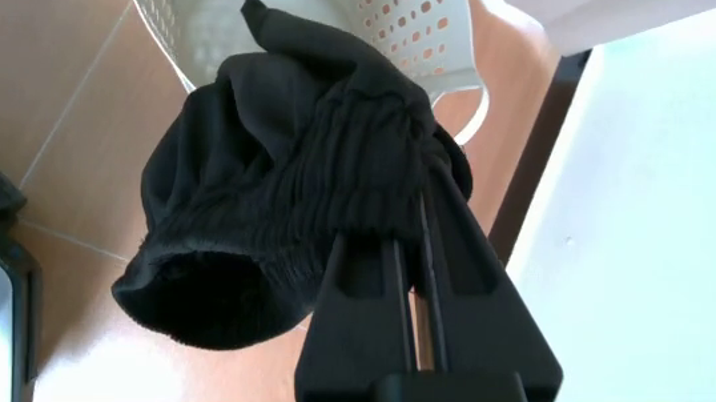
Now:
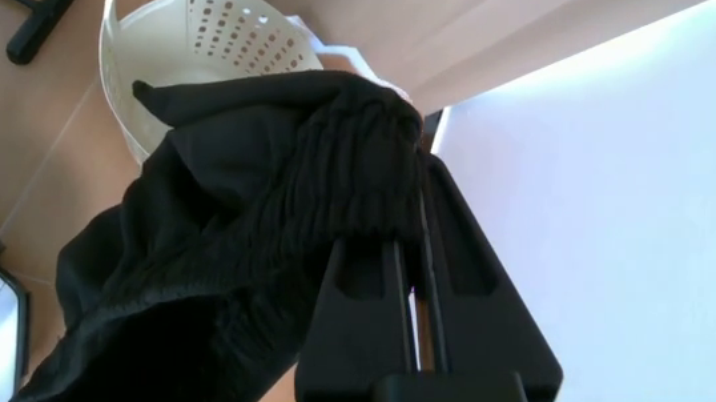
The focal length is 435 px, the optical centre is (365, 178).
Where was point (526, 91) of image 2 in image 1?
out of view
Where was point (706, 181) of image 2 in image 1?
out of view
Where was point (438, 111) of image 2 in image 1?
[585, 50]
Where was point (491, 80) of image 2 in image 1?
[683, 6]
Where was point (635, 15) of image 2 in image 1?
out of view
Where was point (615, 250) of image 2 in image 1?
out of view
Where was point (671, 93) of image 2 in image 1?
out of view
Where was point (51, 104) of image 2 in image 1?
[87, 13]
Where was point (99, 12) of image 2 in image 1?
out of view
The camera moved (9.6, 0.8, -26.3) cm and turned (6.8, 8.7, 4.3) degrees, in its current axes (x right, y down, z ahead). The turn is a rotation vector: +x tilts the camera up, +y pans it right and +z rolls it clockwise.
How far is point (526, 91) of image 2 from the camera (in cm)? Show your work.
Match in image 1: out of view, so can't triangulate
Depth by eye ≈ 105.1 cm
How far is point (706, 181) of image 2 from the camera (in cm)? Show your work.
Match in image 1: out of view, so can't triangulate
Depth by eye ≈ 62.5 cm
